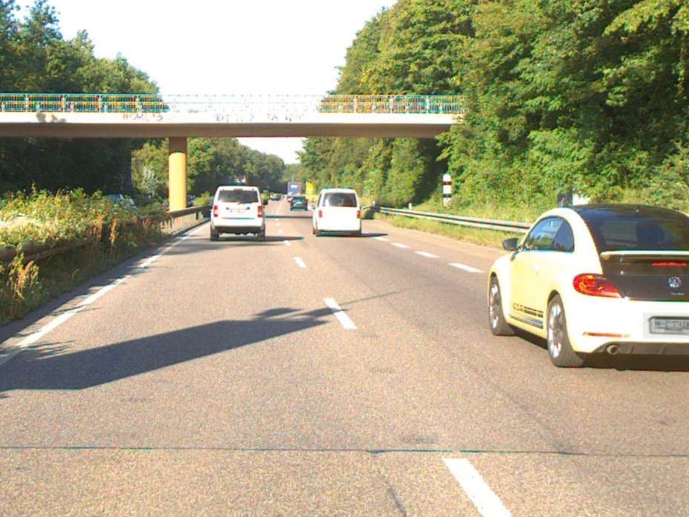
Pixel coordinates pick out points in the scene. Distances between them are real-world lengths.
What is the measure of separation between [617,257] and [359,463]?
4.37 m

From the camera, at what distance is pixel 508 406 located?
9046mm

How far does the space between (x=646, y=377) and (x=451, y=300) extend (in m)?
7.39

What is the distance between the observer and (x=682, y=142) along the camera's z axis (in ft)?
109

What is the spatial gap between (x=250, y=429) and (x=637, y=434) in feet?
8.35

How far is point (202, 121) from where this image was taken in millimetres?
70036

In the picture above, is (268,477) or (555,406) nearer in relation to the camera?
(268,477)

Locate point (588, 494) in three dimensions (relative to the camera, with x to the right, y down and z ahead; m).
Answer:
(1.27, 1.17, 6.51)

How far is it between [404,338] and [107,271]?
11.2m

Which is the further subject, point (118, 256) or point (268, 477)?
point (118, 256)

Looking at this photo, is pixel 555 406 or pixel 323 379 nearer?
pixel 555 406

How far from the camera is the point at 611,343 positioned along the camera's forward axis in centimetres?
1014

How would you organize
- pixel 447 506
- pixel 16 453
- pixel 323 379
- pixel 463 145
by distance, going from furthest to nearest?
pixel 463 145 → pixel 323 379 → pixel 16 453 → pixel 447 506

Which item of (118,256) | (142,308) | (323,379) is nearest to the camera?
(323,379)

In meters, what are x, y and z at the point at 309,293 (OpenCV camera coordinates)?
(-0.56, 0.51, 18.77)

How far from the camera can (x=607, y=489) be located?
6583 mm

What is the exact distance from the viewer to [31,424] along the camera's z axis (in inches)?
312

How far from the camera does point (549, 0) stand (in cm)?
3166

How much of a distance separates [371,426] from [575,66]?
31321 millimetres

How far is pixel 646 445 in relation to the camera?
7824 mm

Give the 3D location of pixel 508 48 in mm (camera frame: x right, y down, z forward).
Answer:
(6257, -7607, 46212)

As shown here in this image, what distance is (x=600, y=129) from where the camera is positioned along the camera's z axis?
131ft

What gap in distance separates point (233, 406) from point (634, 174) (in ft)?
103
